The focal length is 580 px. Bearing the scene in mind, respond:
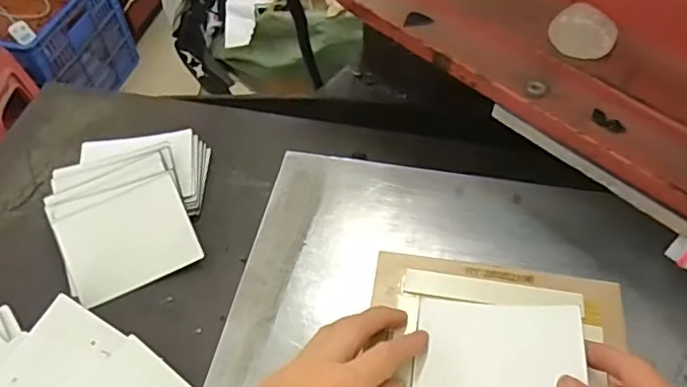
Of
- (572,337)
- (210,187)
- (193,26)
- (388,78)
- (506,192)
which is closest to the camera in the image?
(572,337)

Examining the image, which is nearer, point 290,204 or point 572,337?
point 572,337

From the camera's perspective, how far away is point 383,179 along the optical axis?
523 millimetres

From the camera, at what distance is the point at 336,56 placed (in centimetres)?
105.9

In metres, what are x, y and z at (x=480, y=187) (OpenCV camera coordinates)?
(0.120, -0.006, 0.511)

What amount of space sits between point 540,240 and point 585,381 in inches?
5.74

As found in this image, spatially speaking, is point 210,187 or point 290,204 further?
point 210,187

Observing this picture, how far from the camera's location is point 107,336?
44.4 cm

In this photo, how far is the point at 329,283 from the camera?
46.2cm

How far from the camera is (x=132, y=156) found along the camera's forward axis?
1.760 ft

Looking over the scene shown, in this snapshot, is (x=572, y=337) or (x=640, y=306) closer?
(x=572, y=337)

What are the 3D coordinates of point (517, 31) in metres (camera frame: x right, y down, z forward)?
(0.143, -0.133, 0.478)

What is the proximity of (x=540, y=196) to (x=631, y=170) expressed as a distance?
0.322 feet

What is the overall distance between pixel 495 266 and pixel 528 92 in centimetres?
13.7

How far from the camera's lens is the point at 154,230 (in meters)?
0.501

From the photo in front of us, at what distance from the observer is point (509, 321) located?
0.400 m

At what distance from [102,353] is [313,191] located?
211 millimetres

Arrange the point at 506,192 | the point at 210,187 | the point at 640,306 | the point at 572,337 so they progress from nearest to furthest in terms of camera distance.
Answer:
the point at 572,337 → the point at 640,306 → the point at 506,192 → the point at 210,187

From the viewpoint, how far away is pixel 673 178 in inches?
15.87

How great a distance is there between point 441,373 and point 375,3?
0.329m

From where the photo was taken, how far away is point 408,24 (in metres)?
0.511

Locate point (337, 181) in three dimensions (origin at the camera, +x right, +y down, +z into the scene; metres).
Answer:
(-0.005, -0.011, 0.521)

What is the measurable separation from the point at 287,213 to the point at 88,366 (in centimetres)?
19.2
